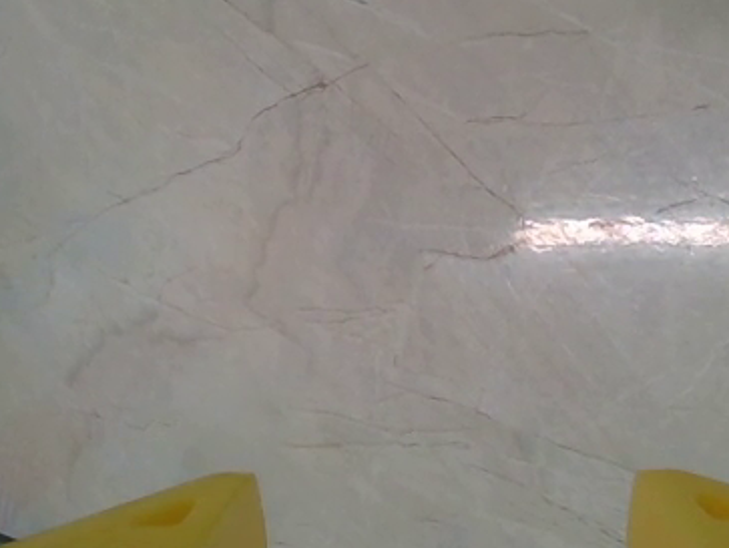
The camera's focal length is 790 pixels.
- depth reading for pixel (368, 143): 174 mm.
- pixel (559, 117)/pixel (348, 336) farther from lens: Pixel (348, 336).
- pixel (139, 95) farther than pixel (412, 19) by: 60 mm.
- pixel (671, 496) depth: 80 mm.
